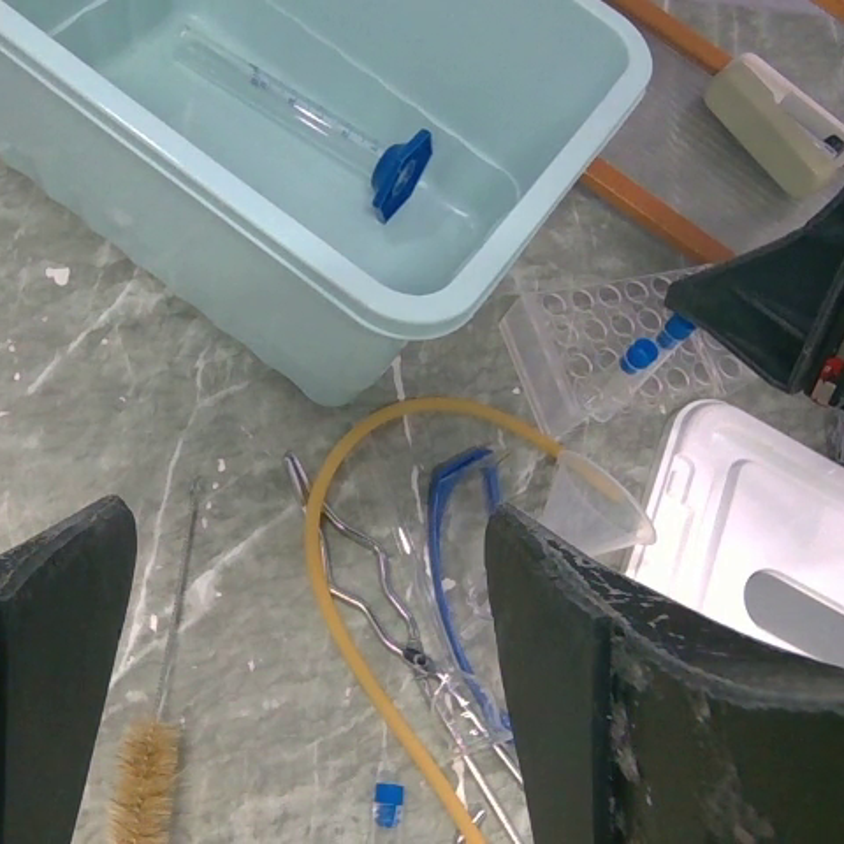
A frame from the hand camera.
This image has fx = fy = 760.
the teal bin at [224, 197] left/right of gripper: Left.
the blue cap at [405, 159] left/right of gripper: Right.
the amber rubber tubing at [421, 405] left/right of gripper: Right.
the brush left/right of gripper: Left.
